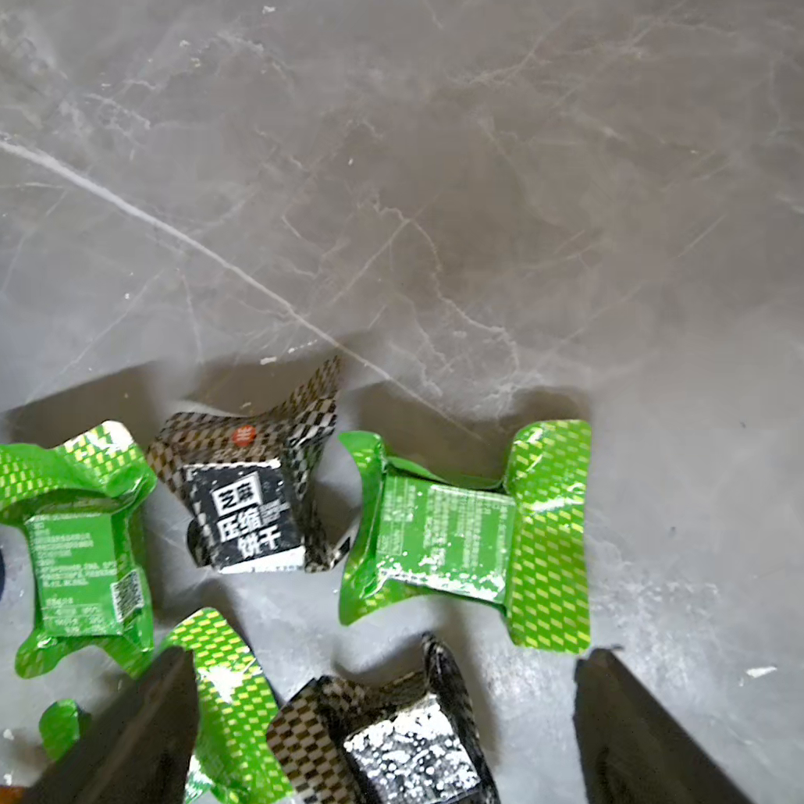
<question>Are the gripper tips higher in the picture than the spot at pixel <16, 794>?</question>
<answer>Yes.</answer>
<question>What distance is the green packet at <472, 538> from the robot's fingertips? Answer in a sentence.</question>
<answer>Measured at the fingertips, my distance to the green packet at <472, 538> is 78 mm.</answer>
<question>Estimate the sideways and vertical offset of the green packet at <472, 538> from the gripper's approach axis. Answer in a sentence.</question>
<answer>To center the green packet at <472, 538> on the tool axis, the gripper moves 31 mm to the right and 29 mm down.</answer>
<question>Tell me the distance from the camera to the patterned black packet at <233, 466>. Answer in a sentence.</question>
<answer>The patterned black packet at <233, 466> has a depth from the camera of 161 mm.</answer>
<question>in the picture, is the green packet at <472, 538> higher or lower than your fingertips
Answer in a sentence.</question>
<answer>In the picture, the green packet at <472, 538> appears higher than the fingertips.</answer>
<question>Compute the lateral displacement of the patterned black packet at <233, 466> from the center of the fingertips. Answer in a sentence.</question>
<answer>The off-center distance of the patterned black packet at <233, 466> from the gripper centerline is 44 mm to the left.</answer>
